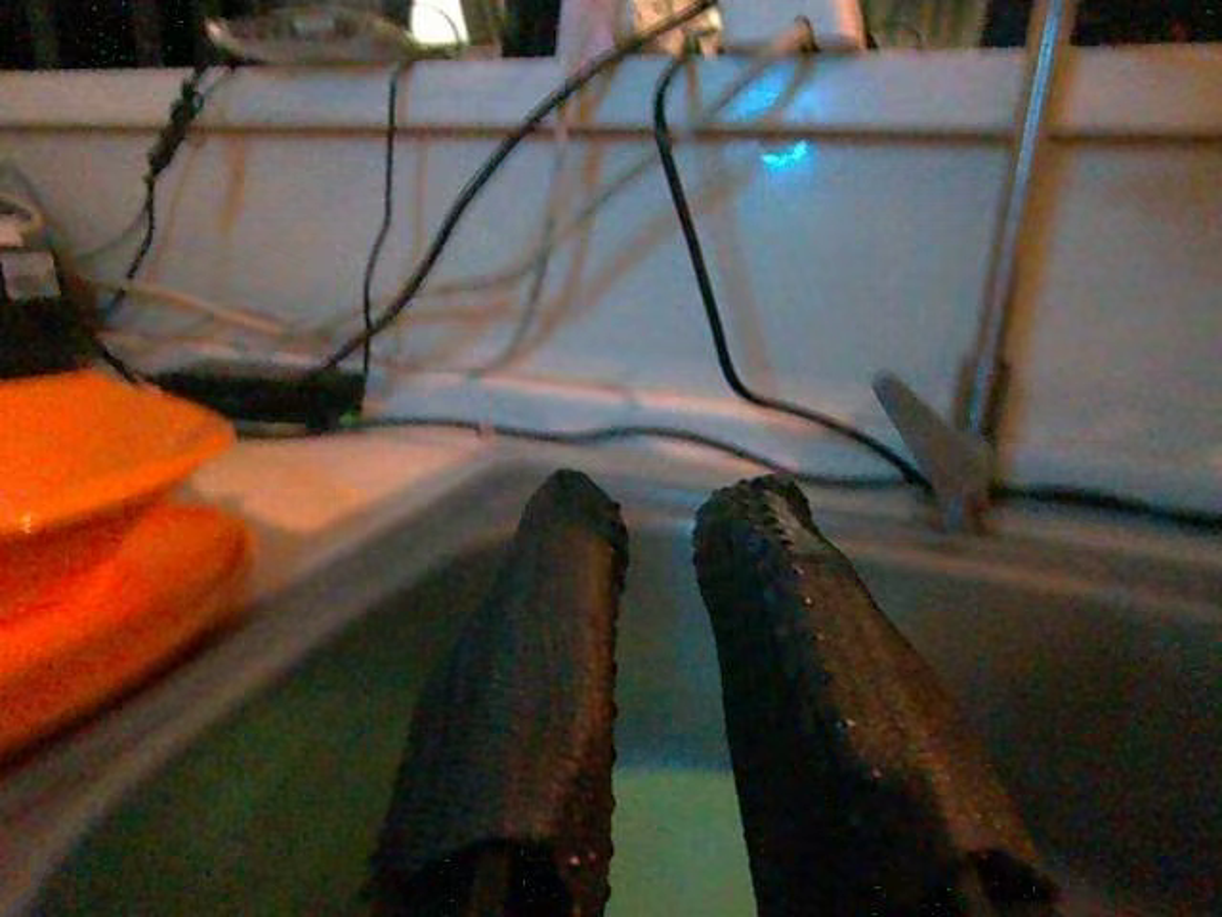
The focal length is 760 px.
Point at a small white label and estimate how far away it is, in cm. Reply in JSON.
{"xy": [27, 272], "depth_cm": 58.4}
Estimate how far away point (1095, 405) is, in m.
0.42
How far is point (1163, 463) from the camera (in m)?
0.42
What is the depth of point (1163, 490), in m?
0.41
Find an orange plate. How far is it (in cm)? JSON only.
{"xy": [172, 581], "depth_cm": 28.1}
